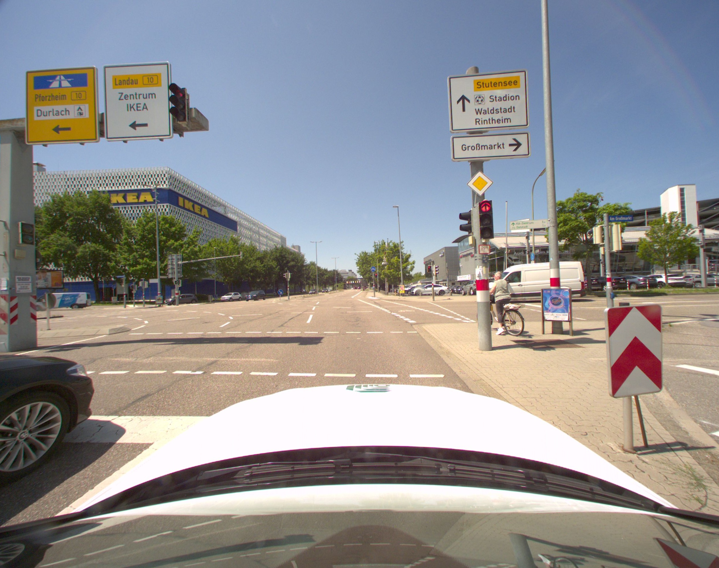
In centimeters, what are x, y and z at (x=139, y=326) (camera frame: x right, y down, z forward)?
(-958, 184, 1144)

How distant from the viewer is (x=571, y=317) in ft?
34.5

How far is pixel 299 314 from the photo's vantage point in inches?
550

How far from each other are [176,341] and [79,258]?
51.2 m

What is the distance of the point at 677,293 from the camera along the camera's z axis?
18862 mm

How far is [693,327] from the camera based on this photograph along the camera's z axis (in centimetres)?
757

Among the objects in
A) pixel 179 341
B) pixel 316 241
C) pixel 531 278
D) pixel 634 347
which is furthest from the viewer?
pixel 316 241

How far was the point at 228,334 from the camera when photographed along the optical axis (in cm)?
850

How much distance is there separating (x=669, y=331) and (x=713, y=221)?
11649cm

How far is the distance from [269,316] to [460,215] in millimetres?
10675

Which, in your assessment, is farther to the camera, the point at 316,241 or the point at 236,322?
the point at 316,241

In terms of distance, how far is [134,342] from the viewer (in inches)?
298

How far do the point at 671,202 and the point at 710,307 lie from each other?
99366 mm

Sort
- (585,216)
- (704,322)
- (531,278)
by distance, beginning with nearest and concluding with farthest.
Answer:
(704,322) < (531,278) < (585,216)

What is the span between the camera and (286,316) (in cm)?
1351

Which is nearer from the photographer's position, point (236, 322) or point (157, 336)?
point (157, 336)

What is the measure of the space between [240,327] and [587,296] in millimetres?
19424

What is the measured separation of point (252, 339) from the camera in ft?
25.0

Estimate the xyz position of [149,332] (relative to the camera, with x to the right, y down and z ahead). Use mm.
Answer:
(-7481, 1723, 9371)

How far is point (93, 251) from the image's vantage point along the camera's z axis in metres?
41.9

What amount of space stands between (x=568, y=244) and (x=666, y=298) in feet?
23.6

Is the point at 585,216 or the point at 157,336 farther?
the point at 585,216

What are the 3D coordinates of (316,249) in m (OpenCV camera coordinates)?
(-9.18, -6.16, 51.39)
